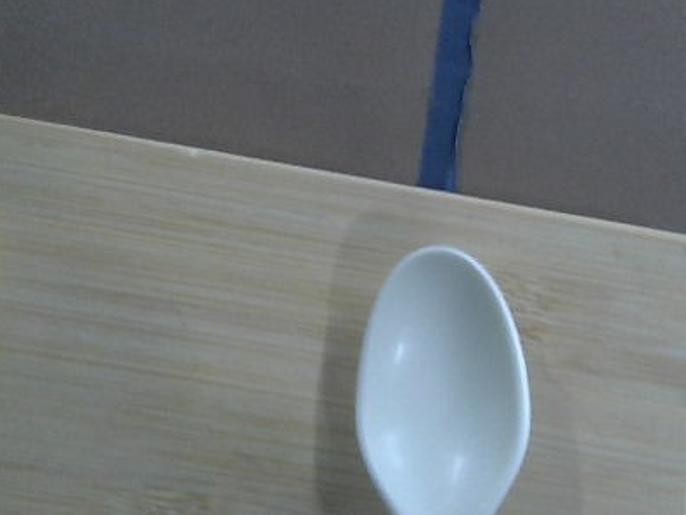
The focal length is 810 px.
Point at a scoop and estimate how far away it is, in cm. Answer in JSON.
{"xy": [442, 406], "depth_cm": 16.2}
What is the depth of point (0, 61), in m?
0.20
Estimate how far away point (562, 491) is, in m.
0.17
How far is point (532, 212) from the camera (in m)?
0.18
